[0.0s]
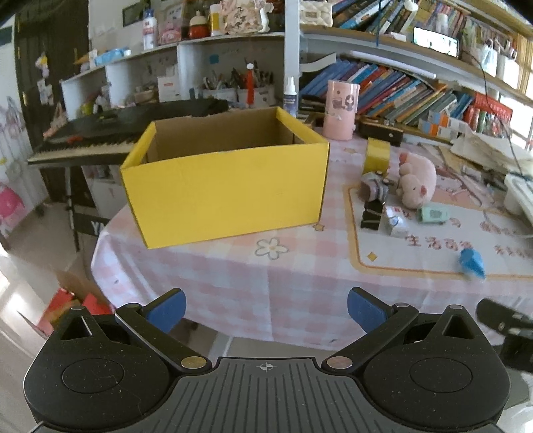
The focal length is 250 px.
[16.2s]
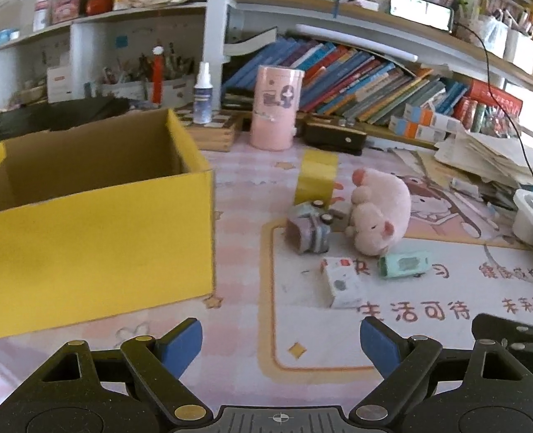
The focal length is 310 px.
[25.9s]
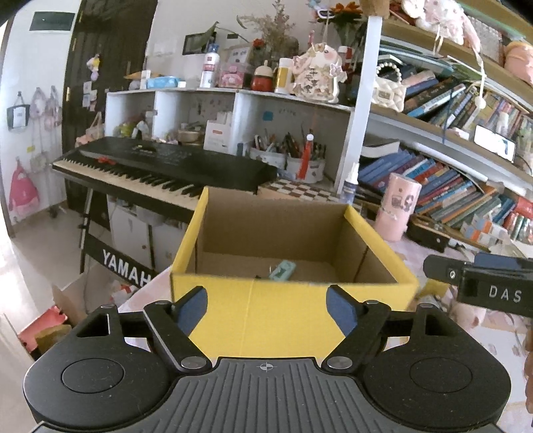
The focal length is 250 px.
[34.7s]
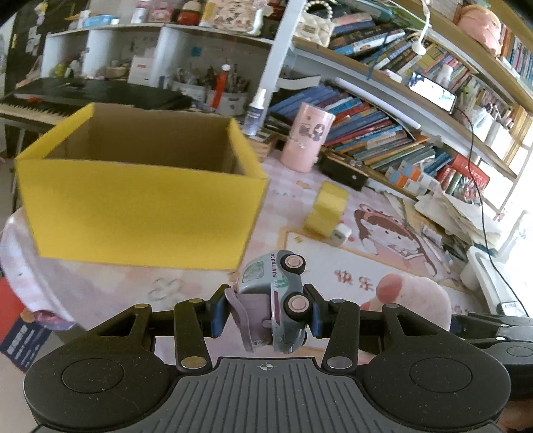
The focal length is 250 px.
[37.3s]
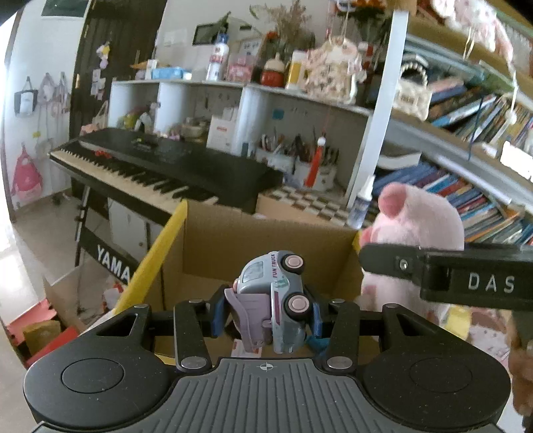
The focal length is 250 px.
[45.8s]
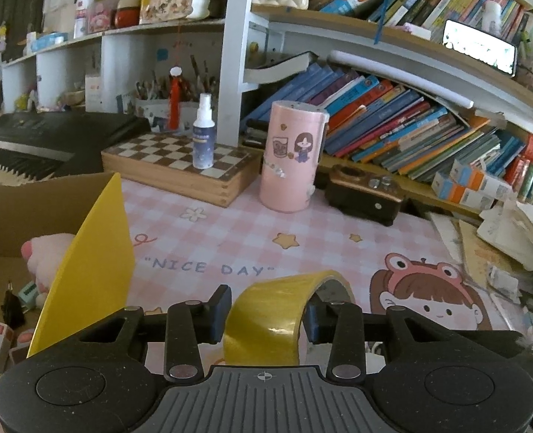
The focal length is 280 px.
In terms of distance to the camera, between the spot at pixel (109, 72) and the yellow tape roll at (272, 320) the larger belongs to the spot at pixel (109, 72).
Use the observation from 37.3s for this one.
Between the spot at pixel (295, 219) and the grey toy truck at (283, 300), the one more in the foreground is the grey toy truck at (283, 300).
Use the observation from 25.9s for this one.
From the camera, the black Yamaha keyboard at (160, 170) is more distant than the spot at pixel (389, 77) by 0.150 metres.
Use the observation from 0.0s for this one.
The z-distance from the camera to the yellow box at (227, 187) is 0.271 metres.
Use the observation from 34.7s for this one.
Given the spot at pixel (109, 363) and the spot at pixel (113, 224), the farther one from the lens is the spot at pixel (113, 224).
